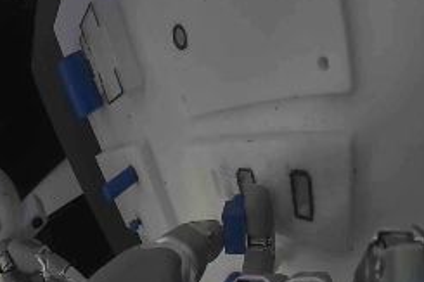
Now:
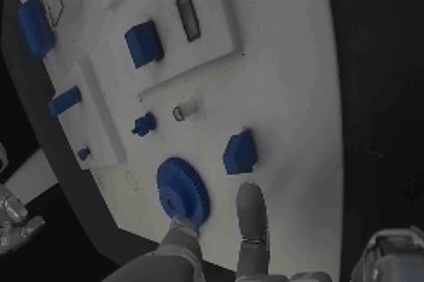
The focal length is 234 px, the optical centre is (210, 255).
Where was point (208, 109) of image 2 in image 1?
[297, 265]
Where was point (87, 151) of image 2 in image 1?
[138, 222]
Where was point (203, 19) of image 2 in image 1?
[320, 210]
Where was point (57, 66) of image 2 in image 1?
[105, 127]
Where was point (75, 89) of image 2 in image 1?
[130, 169]
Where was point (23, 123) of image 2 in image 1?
[49, 133]
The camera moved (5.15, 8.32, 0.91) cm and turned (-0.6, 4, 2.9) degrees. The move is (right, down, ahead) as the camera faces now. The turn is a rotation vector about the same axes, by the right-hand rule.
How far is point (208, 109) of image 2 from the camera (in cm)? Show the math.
In image 1: (297, 265)
Lens distortion: too large to triangulate
Depth: about 15.3 cm
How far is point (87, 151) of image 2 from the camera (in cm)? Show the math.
In image 1: (138, 222)
Lens distortion: too large to triangulate
Depth: about 28.1 cm
